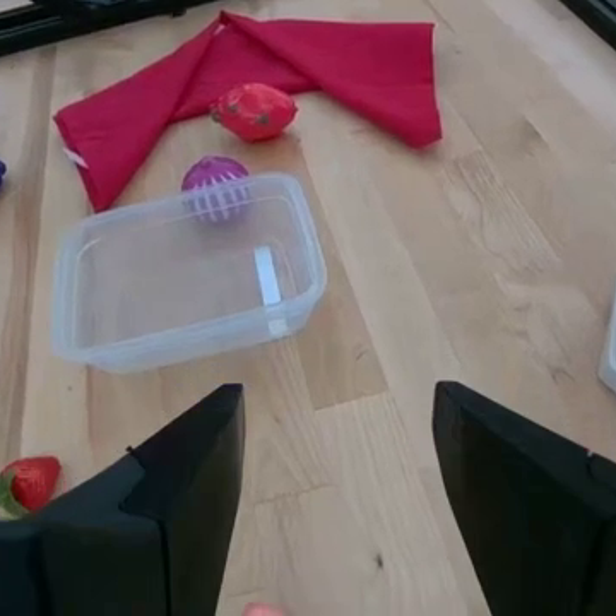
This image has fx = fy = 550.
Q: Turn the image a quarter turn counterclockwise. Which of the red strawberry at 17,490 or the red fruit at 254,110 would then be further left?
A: the red fruit
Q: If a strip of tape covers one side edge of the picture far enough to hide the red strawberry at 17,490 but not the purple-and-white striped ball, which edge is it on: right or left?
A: left
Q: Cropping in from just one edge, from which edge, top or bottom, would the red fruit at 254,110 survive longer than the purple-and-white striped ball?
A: bottom
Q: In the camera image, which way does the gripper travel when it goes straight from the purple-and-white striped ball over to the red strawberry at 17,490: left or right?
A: left
